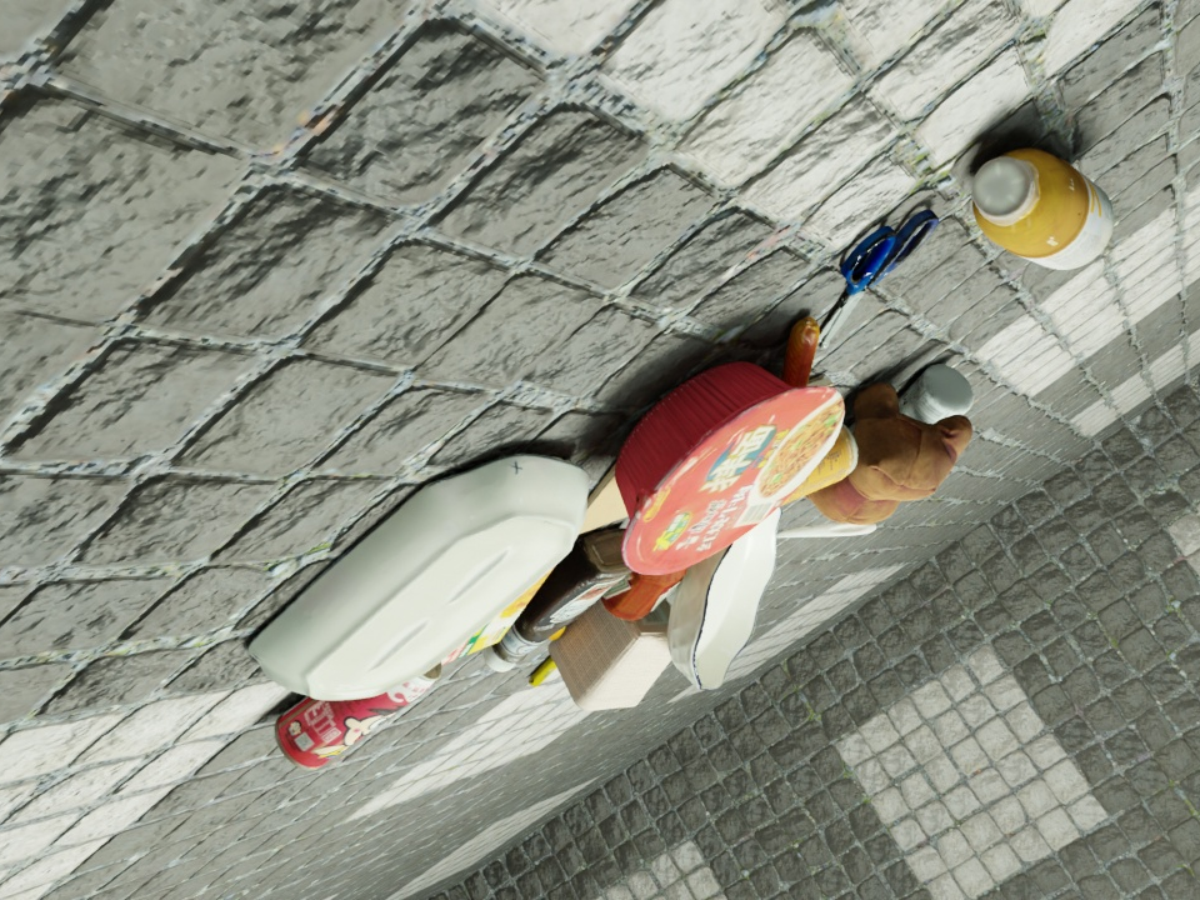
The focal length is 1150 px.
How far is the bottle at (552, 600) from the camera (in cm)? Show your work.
Endpoints: (618, 527), (499, 672)
Physical size ≈ 16.8 cm
Apparent size = √((618 − 499)² + (672 − 527)²) = 188 px
Distance from the camera = focal length × physical size ÷ apparent size = 1150 × 16.8 ÷ 188 = 102.8 cm
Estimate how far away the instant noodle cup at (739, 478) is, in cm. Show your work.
Endpoints: (630, 570), (836, 388)
Physical size ≈ 19.6 cm
Apparent size = √((836 − 630)² + (570 − 388)²) = 275 px
Distance from the camera = focal length × physical size ÷ apparent size = 1150 × 19.6 ÷ 275 = 82.0 cm
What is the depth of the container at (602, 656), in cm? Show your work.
Endpoints: (550, 657), (671, 657)
Physical size ≈ 12.5 cm
Apparent size = 671 − 550 = 121 px
Distance from the camera = focal length × physical size ÷ apparent size = 1150 × 12.5 ÷ 121 = 118.8 cm
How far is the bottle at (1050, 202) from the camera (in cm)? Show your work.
Endpoints: (973, 209), (1113, 209)
Physical size ≈ 9.4 cm
Apparent size = 1113 − 973 = 140 px
Distance from the camera = focal length × physical size ÷ apparent size = 1150 × 9.4 ÷ 140 = 77.2 cm
